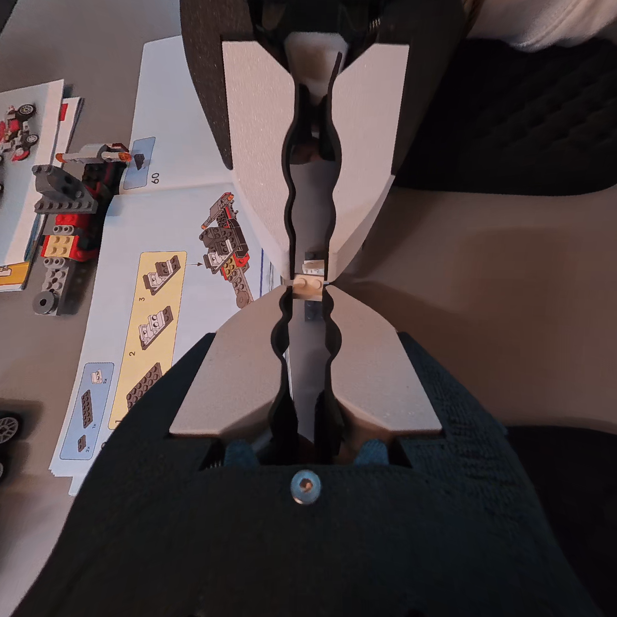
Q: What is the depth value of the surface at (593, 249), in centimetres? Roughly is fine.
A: about 16 cm
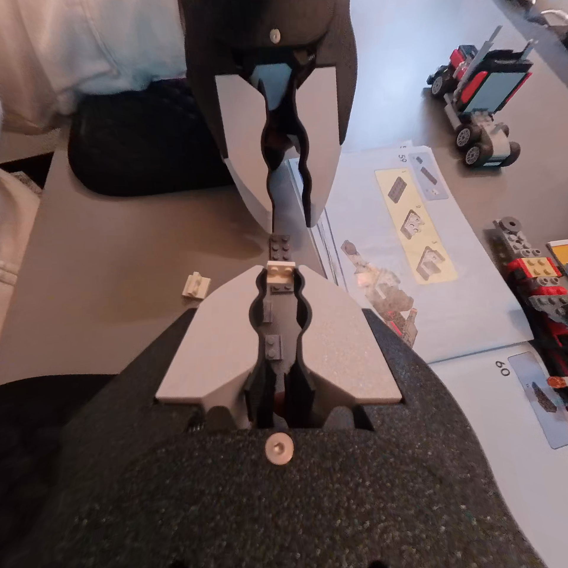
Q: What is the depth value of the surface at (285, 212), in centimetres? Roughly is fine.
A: about 20 cm
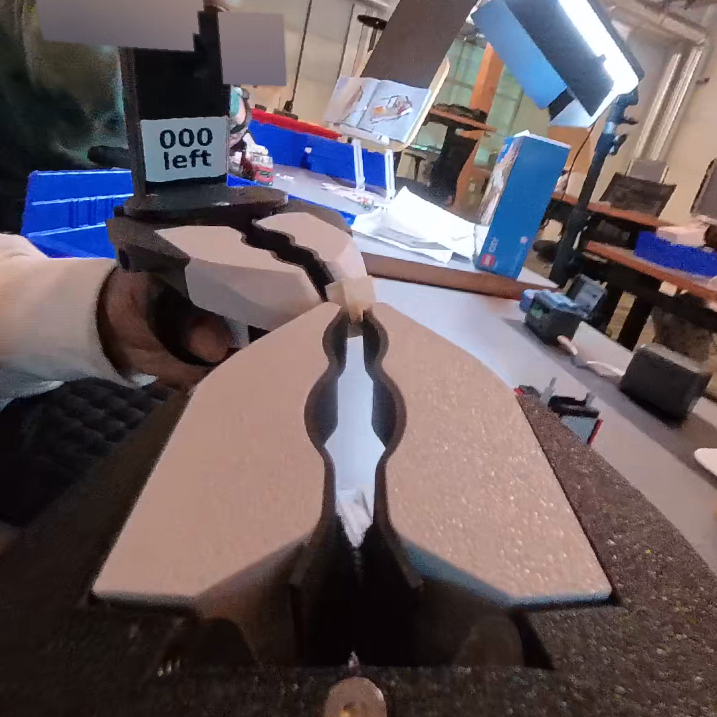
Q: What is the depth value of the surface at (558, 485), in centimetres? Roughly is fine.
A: about 8 cm
